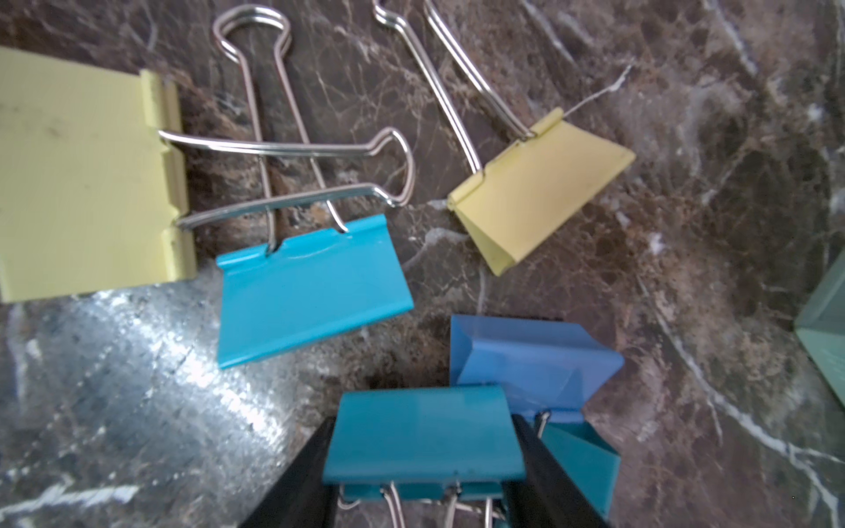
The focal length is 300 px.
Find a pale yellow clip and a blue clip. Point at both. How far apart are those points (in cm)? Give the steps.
Pale yellow clip: pixel (92, 177), depth ≈ 7.0 cm
Blue clip: pixel (330, 284), depth ≈ 8.4 cm
Gap in the image plane ≈ 5.8 cm
Depth gap = 8.4 − 7.0 = 1.4 cm
Straight-line distance = √(gap in the image plane² + depth gap²) = √(5.8² + 1.4²) = 6.0 cm
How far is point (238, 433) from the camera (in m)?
0.096
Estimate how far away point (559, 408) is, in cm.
10.3
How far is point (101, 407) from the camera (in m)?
0.088
